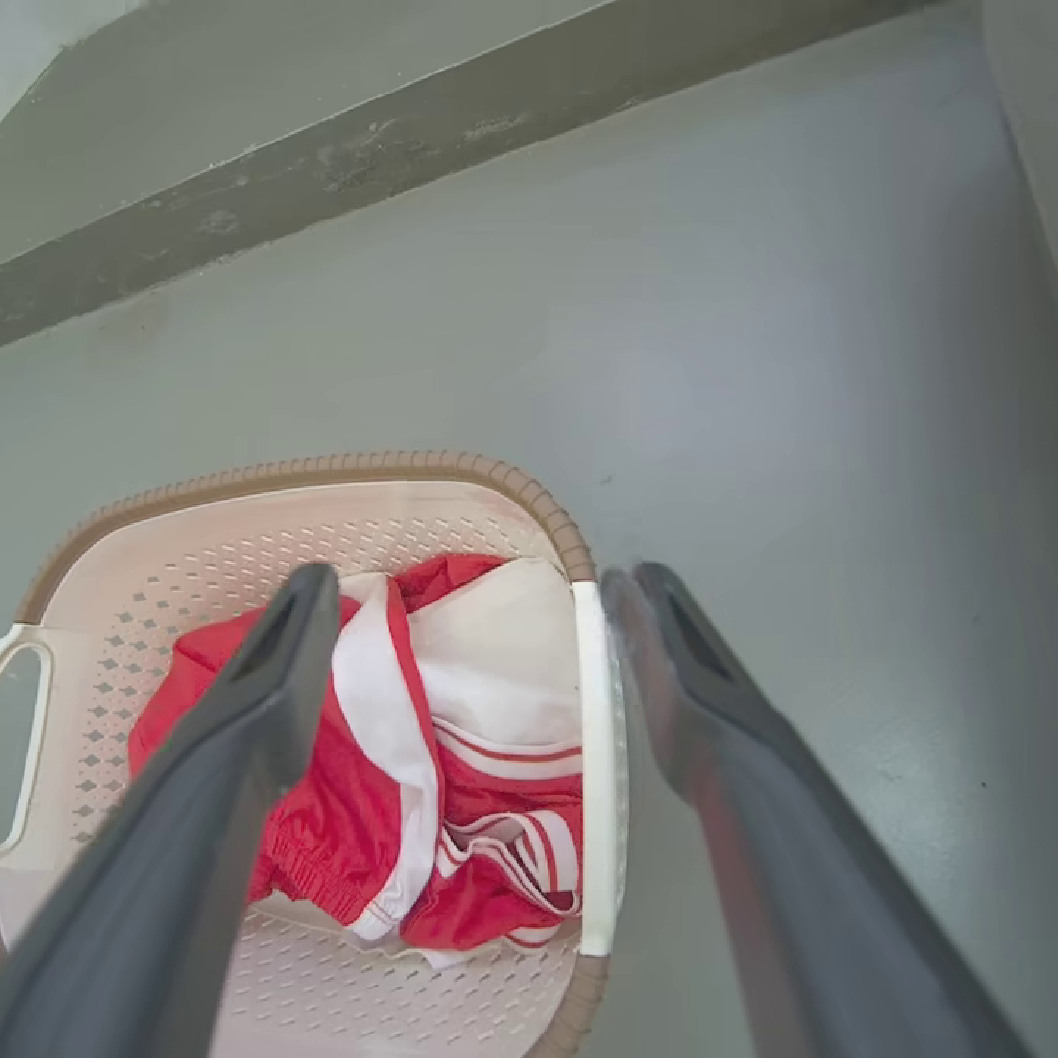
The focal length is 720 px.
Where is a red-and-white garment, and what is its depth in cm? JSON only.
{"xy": [425, 832], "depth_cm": 32.4}
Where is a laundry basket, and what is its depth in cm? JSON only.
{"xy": [182, 556], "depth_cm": 36.2}
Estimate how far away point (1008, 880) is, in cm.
27.2
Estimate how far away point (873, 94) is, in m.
0.40
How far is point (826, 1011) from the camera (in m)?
0.06
